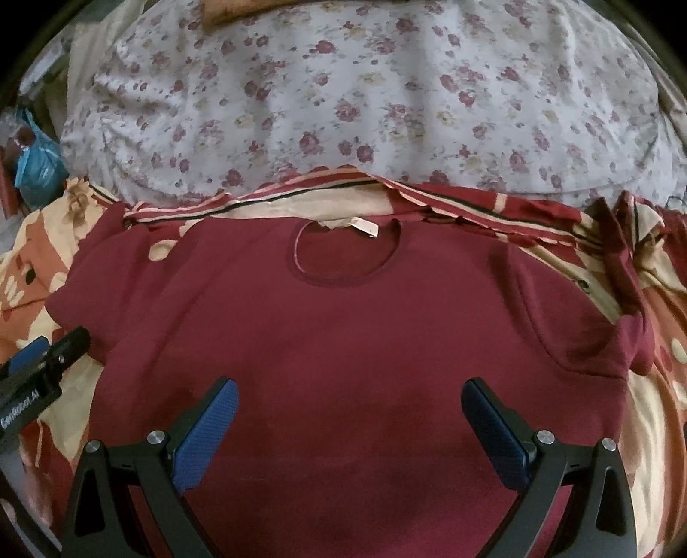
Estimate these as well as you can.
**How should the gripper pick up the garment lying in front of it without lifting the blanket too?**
Pinch only the garment's fabric near a shoulder seam and lift slowly, checking that the blanket underneath stays put.

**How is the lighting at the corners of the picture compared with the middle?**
Darker at the corners

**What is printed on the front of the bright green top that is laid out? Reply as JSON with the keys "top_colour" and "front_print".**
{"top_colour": "dark red or maroon, not bright green", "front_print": "none visible, the front is plain"}

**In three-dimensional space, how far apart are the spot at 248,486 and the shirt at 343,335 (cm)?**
10.8

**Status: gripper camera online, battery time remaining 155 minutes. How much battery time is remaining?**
155 minutes

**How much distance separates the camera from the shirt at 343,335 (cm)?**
16.8

